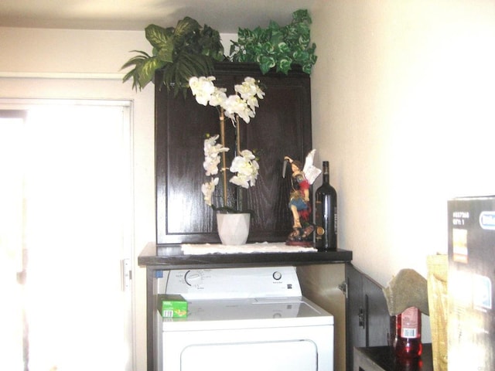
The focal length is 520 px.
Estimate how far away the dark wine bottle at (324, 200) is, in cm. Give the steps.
Edge pixels: (326, 160), (326, 250)
True size ≈ 38.4 cm
Size in the image = 250 - 160 = 90 px
Depth = focal length * true size / size in the image = 520 * 38.4 / 90 = 221.9 cm
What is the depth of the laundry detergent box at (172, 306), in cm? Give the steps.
Edge pixels: (157, 306), (188, 306)
True size ≈ 12.3 cm
Size in the image = 188 - 157 = 31 px
Depth = focal length * true size / size in the image = 520 * 12.3 / 31 = 206.3 cm
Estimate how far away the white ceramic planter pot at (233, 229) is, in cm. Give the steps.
Edge pixels: (217, 228), (249, 228)
True size ≈ 14.7 cm
Size in the image = 249 - 217 = 32 px
Depth = focal length * true size / size in the image = 520 * 14.7 / 32 = 238.9 cm
